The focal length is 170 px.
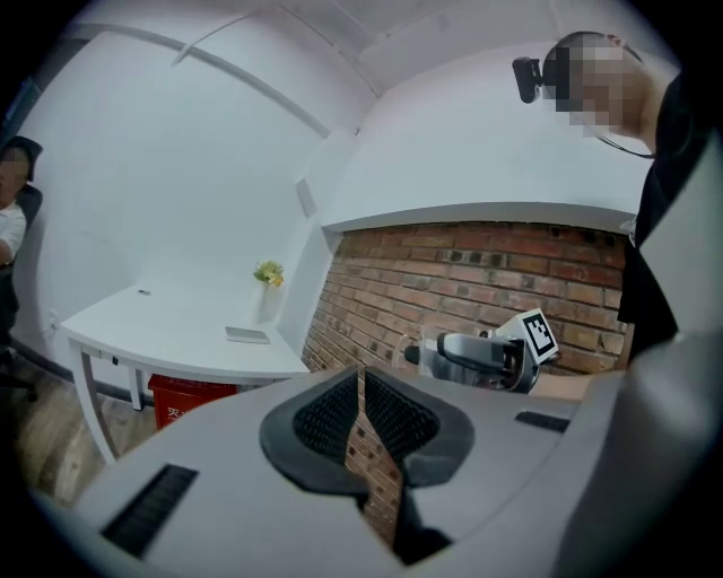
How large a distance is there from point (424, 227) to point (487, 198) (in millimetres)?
305

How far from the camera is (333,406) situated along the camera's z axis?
0.079 m

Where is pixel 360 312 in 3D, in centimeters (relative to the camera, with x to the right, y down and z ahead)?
(-0.5, 10.8, 76.7)

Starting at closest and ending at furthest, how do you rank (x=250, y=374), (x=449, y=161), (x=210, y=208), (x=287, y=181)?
(x=250, y=374)
(x=449, y=161)
(x=210, y=208)
(x=287, y=181)

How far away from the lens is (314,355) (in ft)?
2.968

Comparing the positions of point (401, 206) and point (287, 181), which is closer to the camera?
point (401, 206)

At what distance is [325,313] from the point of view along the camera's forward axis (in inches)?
37.03

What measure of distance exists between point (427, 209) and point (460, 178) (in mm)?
148

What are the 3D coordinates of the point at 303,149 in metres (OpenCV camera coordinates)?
(-0.389, -0.926, 0.914)

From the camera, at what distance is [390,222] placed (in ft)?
2.317

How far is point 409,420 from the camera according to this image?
0.220ft

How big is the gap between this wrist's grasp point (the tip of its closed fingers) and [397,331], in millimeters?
535

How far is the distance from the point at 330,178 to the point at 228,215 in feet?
2.070

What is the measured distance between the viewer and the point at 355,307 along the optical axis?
2.628ft

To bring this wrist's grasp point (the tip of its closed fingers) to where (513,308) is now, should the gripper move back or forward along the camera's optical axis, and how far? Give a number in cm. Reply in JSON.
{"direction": "forward", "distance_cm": 27.5}

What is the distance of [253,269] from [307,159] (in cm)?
80.1

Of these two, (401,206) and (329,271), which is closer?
(401,206)

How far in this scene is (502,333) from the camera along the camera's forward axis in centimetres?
19.3

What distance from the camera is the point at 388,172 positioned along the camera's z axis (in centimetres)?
70.0

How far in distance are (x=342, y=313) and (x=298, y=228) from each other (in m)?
0.623

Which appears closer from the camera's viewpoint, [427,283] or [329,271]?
[427,283]

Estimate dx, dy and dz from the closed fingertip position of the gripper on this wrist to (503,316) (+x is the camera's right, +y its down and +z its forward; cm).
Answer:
(39.3, 2.7, 28.9)

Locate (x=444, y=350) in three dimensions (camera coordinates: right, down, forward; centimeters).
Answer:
(8.0, 6.0, 15.0)

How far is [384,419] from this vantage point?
0.084 m

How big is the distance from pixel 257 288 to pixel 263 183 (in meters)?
0.611

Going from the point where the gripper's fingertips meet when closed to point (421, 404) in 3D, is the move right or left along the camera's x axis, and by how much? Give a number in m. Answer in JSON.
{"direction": "right", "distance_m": 0.018}

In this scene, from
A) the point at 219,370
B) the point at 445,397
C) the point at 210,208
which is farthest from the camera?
the point at 210,208
